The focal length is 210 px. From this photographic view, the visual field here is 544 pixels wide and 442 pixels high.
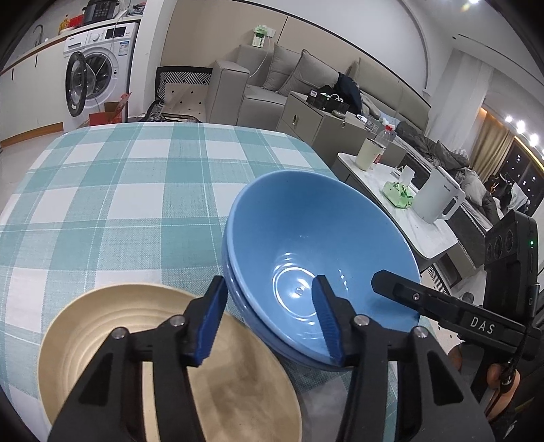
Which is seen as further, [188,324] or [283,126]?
[283,126]

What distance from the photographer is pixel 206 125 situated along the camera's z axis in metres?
0.452

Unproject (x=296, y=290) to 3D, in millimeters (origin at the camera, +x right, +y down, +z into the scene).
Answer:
(24, 61, 190)

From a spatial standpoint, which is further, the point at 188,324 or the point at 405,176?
the point at 405,176

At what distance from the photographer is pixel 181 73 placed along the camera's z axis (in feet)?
4.609

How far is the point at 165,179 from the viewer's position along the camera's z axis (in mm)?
281

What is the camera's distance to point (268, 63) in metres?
1.453

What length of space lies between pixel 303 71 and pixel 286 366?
1792 millimetres

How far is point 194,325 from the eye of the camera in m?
0.078

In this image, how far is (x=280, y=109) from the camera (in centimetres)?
127.3

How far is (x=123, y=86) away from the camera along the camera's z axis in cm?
93.9

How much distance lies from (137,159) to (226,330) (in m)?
0.314

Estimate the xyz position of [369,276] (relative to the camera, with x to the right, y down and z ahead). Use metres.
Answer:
(0.095, 0.049, 0.182)

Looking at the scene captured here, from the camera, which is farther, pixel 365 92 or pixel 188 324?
pixel 365 92

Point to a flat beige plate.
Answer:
(96, 323)

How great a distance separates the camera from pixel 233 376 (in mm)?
127

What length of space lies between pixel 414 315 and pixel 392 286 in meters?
0.031

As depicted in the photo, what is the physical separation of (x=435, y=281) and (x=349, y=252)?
1393 millimetres
